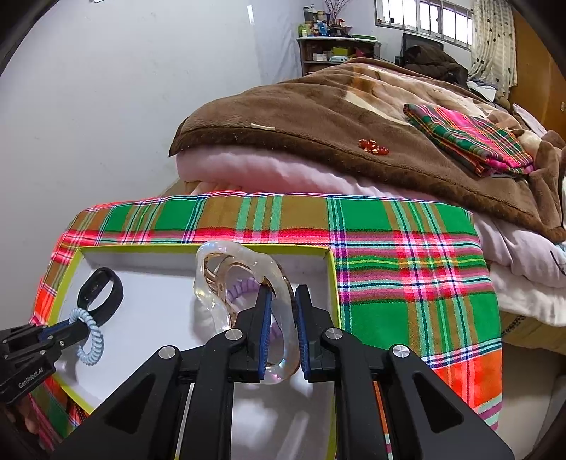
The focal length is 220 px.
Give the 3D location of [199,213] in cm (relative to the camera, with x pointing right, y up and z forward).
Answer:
(-8.6, 2.5, 21.6)

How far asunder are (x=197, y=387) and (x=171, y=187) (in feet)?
3.764

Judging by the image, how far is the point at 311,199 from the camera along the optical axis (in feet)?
0.684

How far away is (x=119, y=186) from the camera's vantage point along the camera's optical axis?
0.741 m

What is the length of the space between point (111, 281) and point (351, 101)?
21.23 inches

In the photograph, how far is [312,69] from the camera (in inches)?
63.93

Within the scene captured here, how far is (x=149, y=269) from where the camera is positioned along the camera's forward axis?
17.8cm

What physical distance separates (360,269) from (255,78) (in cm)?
157.7

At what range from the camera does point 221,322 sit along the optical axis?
0.345ft

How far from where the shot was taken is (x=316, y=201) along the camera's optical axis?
20.6 cm

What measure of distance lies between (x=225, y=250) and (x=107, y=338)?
0.508 feet

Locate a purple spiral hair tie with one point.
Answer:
(241,288)

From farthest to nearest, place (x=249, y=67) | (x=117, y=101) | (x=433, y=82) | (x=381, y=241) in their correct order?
(x=249, y=67), (x=433, y=82), (x=117, y=101), (x=381, y=241)

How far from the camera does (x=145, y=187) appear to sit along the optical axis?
87.3cm

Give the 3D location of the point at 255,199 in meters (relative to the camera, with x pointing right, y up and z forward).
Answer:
(-0.025, 0.039, 0.216)

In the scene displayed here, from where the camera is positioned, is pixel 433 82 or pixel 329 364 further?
pixel 433 82

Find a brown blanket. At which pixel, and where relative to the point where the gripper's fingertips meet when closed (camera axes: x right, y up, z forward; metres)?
[318, 117], offset (0.065, 0.248, 0.208)

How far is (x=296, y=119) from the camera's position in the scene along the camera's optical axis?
12.81 inches

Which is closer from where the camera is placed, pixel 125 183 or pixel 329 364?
pixel 329 364
